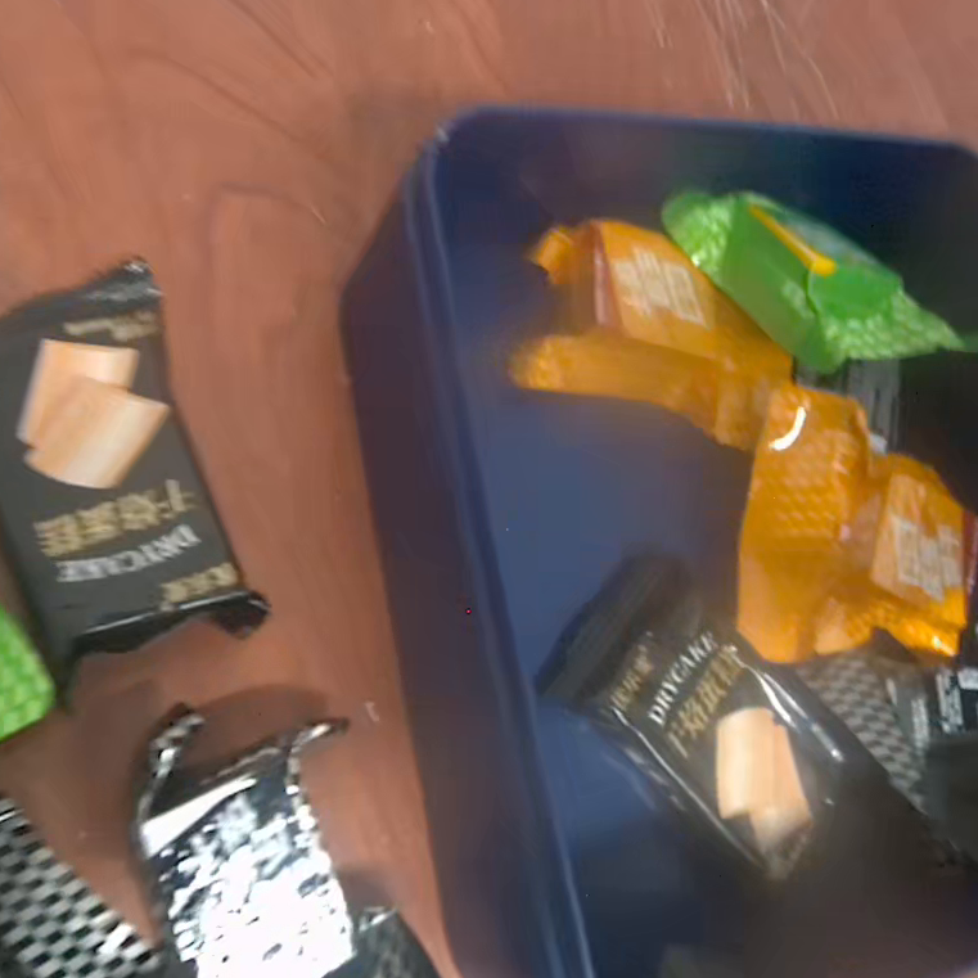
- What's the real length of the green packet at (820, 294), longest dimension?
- 7.7 cm
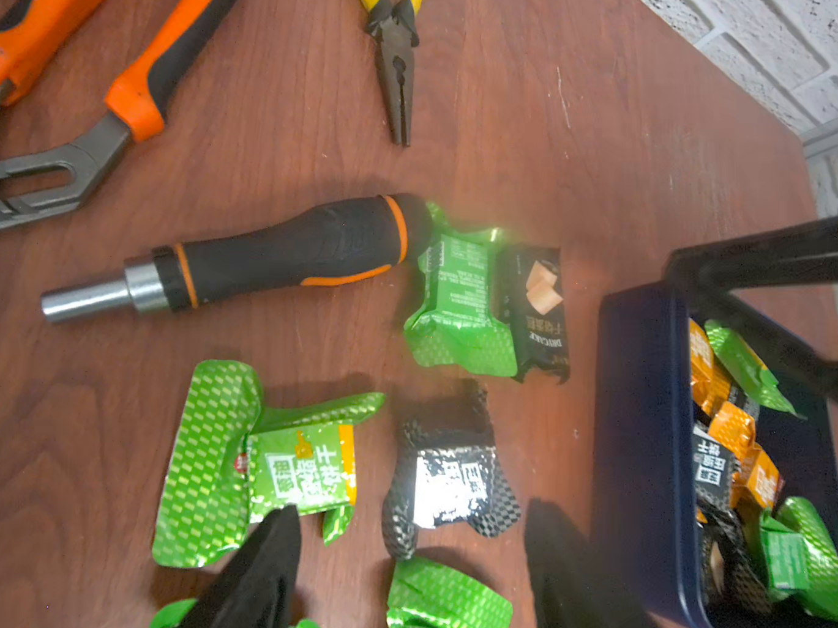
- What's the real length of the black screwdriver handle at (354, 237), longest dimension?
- 11.5 cm
